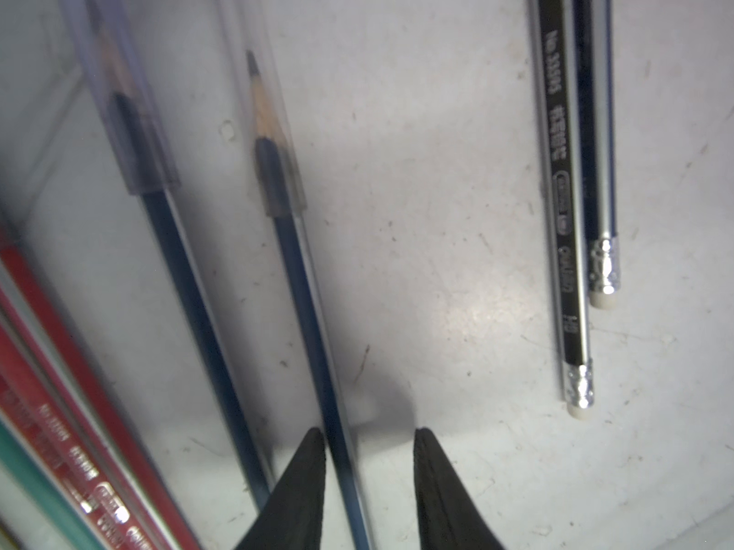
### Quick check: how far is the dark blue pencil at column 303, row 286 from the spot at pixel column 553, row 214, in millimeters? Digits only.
69

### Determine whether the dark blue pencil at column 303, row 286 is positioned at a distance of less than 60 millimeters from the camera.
No

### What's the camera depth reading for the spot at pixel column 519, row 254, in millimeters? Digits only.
85

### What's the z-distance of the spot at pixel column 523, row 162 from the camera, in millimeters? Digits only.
78

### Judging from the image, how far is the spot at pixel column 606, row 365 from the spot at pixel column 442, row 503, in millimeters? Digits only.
71

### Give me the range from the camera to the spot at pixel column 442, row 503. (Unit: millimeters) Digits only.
66

